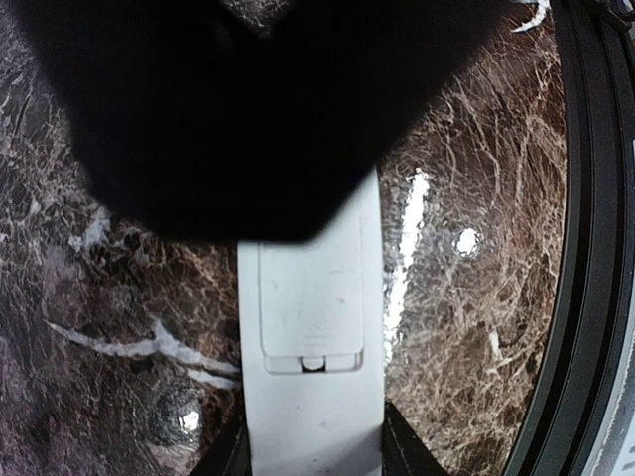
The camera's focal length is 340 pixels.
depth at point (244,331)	0.078 m
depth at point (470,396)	0.102 m
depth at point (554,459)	0.101 m
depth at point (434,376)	0.102 m
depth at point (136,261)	0.098 m
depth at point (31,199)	0.097 m
